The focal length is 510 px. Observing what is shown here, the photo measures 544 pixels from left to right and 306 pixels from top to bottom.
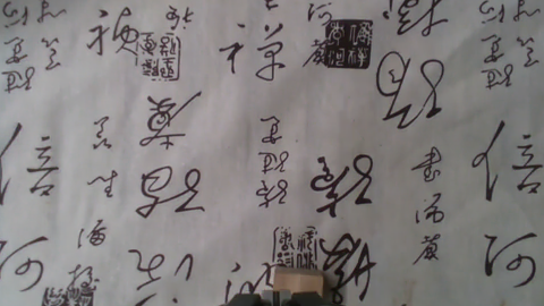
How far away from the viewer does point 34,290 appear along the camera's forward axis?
0.319 metres

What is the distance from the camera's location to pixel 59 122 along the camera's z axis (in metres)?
0.330

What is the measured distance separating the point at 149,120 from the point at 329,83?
0.118 m

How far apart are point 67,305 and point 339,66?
22.6 centimetres

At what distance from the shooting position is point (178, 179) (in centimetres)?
32.4

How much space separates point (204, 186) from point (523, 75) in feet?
0.706

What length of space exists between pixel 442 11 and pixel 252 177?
164 millimetres

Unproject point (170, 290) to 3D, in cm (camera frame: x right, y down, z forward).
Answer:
(-6.2, 8.5, 31.7)

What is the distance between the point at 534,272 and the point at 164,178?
9.37 inches

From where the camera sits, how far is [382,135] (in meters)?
0.325

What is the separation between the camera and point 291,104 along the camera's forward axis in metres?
0.328

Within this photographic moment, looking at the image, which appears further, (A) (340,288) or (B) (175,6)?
(B) (175,6)

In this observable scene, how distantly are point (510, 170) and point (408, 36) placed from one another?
107 mm

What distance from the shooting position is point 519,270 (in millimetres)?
315

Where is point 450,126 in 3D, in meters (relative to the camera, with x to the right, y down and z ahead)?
(0.114, -0.017, 0.324)

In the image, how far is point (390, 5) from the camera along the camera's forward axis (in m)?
0.332

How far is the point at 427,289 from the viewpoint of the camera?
315 mm

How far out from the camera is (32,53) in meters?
0.335

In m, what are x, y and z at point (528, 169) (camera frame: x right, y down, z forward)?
(0.162, 0.010, 0.321)
